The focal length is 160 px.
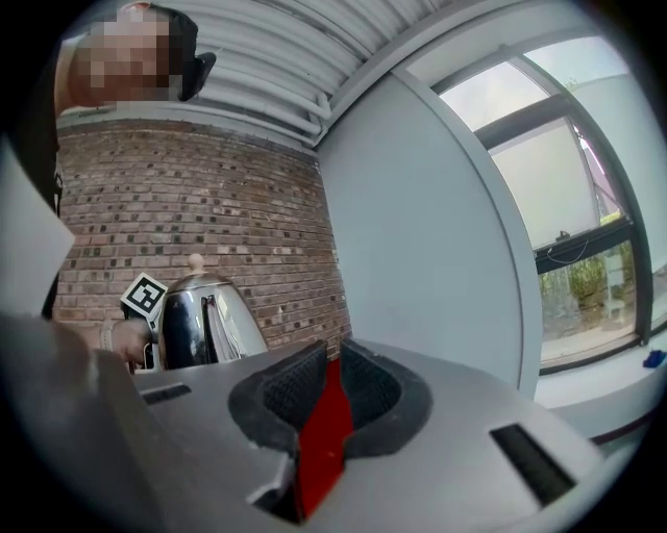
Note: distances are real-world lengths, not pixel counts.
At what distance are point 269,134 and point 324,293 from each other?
56.12 inches

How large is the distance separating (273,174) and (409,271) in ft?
3.778

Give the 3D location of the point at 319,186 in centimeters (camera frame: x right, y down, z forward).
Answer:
(-12.4, -69.9, 133.8)

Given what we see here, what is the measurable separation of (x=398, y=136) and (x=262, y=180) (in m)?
0.965

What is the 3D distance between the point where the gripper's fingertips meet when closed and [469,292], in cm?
81.0

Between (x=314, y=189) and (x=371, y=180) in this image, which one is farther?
(x=314, y=189)

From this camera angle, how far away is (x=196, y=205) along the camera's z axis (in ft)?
2.211

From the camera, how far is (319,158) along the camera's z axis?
4.670ft

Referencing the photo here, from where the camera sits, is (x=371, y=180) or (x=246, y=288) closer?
(x=246, y=288)

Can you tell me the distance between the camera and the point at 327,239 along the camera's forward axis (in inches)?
48.27

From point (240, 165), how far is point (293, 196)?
0.445 metres

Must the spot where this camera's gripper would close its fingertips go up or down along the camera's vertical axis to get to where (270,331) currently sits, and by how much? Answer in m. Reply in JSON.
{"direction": "down", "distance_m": 0.314}

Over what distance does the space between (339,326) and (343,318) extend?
7.1 centimetres

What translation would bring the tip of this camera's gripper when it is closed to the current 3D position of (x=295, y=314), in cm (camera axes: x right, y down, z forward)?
(-21.8, 25.1, 79.6)

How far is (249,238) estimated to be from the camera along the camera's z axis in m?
0.841

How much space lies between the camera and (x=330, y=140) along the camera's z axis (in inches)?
50.93

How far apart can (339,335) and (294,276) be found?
0.525 metres

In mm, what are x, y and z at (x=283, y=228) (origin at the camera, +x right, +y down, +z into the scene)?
(-325, -236, 1004)

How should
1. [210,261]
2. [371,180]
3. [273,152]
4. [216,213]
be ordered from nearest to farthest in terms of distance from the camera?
[210,261], [216,213], [371,180], [273,152]

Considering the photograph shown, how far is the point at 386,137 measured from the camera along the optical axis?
0.875 m

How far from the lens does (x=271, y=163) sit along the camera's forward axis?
3.488 ft

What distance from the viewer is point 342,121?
117.4cm

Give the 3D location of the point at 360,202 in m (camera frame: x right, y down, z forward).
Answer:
(0.193, -0.442, 1.077)

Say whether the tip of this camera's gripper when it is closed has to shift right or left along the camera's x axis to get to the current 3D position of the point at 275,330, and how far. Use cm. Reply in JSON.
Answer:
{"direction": "left", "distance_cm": 31.0}

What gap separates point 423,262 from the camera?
76.7cm

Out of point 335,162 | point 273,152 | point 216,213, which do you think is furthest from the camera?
point 335,162

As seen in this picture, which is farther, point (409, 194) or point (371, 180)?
point (371, 180)
